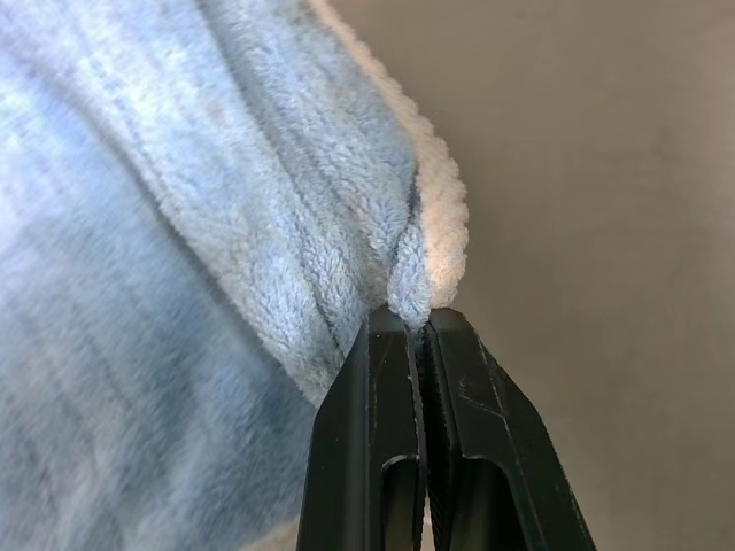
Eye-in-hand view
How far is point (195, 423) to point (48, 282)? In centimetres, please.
4.4 cm
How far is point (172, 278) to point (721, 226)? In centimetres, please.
13.1 cm
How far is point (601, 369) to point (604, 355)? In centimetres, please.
0.3 cm
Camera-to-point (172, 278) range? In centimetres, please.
9.7 cm
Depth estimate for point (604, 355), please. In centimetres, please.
10.7 cm
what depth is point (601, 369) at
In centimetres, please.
10.7 cm
